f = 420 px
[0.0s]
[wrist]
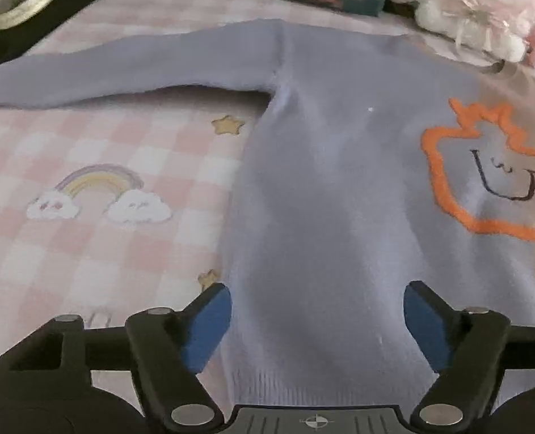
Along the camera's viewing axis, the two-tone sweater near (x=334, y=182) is 279 mm out.
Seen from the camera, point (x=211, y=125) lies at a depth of 326 mm.
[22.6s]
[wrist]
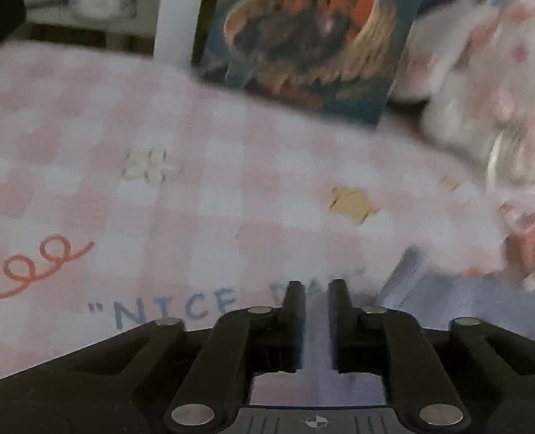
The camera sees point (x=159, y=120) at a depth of 311 mm.
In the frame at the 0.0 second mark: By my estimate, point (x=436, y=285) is 228 mm from the camera.
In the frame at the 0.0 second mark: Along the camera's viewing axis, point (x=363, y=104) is 344 mm out.
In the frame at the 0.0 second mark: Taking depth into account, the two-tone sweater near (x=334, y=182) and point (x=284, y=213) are 46 mm apart.
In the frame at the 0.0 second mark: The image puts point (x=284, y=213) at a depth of 257 mm.
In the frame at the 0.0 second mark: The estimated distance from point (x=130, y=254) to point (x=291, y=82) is 198 mm.
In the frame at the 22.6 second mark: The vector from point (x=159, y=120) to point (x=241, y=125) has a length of 65 mm.
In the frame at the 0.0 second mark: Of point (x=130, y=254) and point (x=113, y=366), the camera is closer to point (x=113, y=366).
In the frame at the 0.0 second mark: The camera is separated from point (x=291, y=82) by 345 mm.
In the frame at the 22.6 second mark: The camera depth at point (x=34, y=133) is 270 mm.
